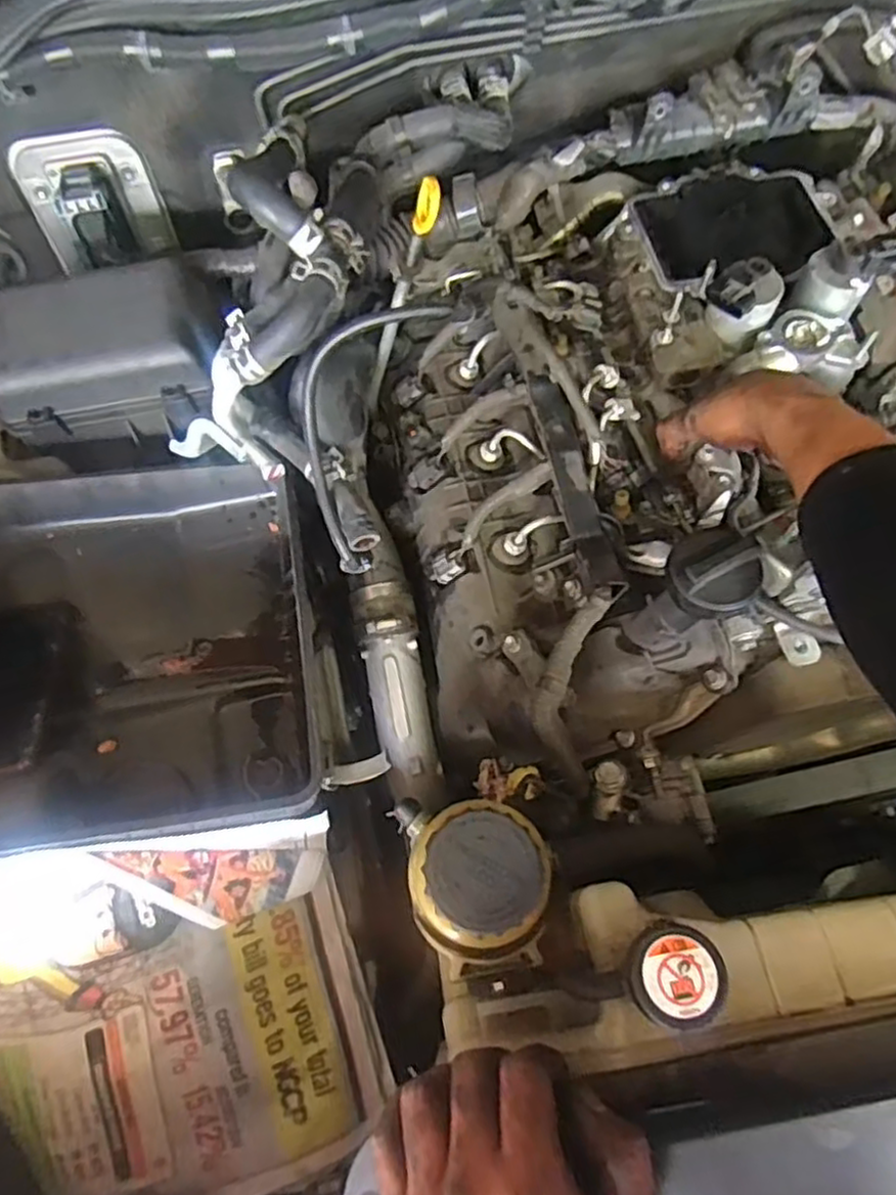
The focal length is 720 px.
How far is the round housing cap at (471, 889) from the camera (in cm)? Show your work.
Edge pixels: (479, 798), (479, 960)
True size ≈ 9.1 cm
Apparent size = 960 - 798 = 162 px
Distance = focal length * true size / apparent size = 720 * 9.1 / 162 = 40.4 cm
